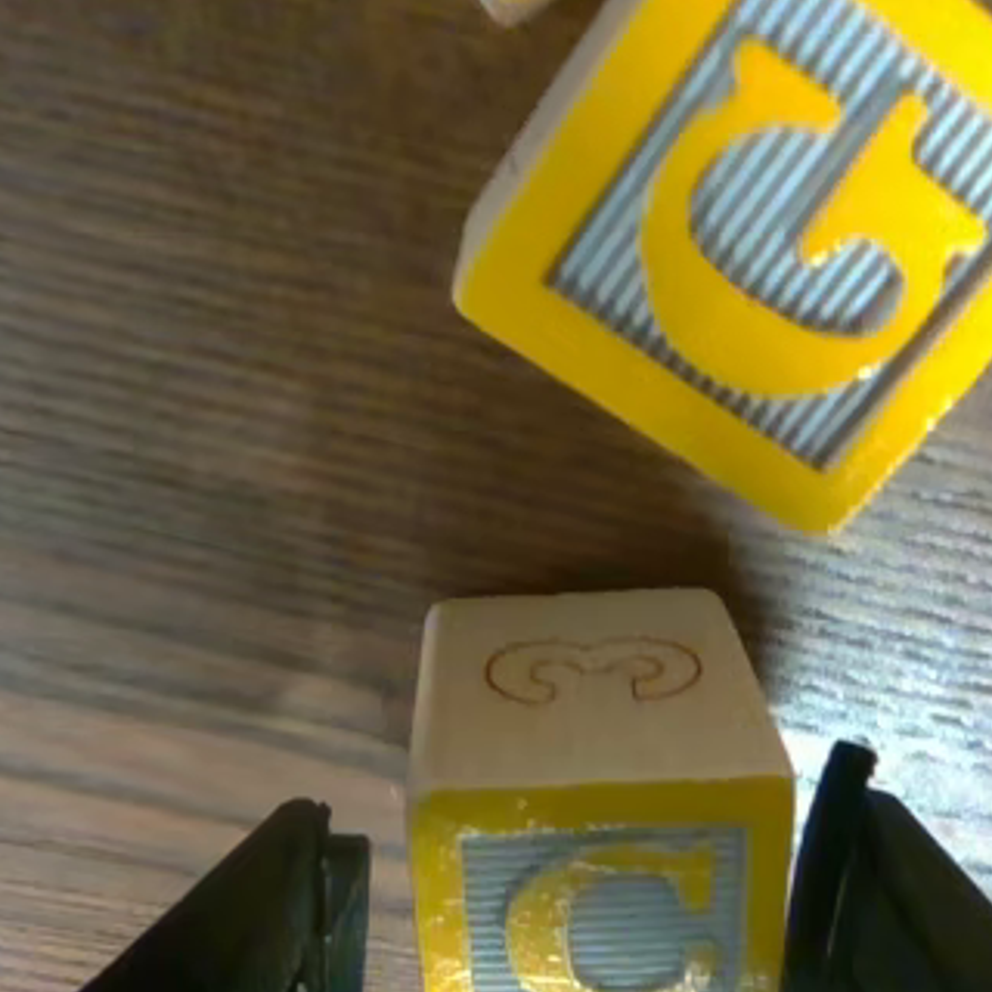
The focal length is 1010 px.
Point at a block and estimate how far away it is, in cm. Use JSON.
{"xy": [602, 770], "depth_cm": 7.5}
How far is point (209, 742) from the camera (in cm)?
10.9
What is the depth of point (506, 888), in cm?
7.7
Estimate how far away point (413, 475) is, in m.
0.098
